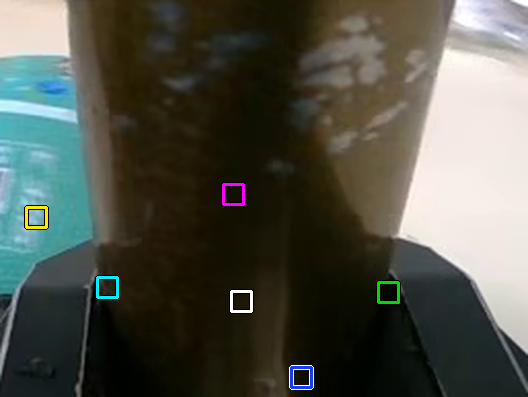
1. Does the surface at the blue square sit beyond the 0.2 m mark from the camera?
No.
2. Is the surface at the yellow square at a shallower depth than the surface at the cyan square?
No.
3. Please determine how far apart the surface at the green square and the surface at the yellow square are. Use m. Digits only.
0.17
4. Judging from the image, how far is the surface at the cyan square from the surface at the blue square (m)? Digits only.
0.02
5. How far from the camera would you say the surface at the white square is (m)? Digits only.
0.06
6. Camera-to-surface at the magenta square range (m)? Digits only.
0.06
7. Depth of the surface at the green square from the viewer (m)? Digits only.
0.08
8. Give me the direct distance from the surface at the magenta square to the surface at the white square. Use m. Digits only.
0.01
